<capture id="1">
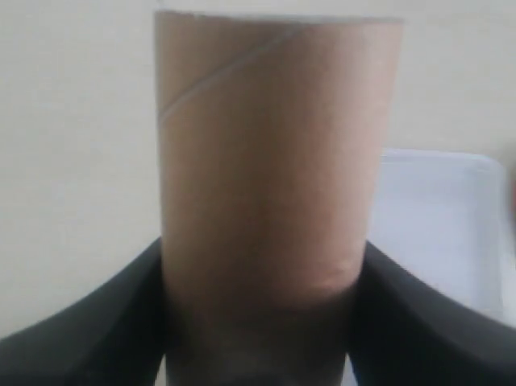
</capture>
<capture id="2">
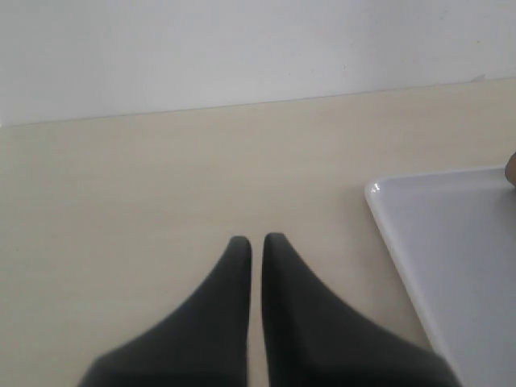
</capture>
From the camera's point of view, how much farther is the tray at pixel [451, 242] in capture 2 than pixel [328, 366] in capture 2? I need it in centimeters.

31.3

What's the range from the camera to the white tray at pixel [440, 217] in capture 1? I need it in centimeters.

39.7

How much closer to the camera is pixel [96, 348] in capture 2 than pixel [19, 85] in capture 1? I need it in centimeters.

5.2

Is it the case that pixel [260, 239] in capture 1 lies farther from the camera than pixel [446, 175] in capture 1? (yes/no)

no

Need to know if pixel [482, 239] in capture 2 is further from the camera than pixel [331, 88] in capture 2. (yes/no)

no

